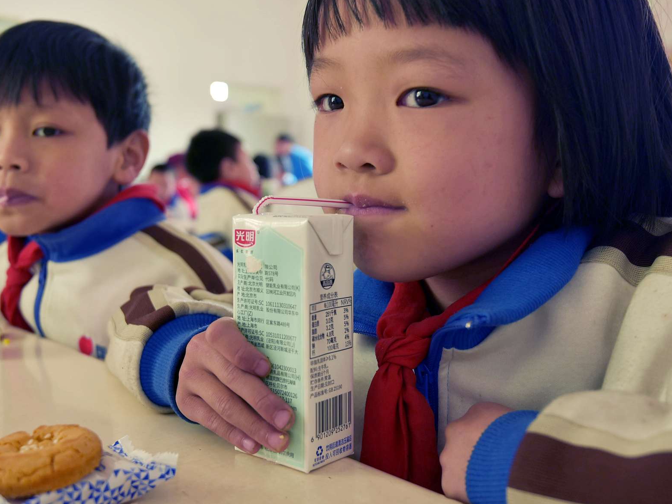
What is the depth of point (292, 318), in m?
0.504
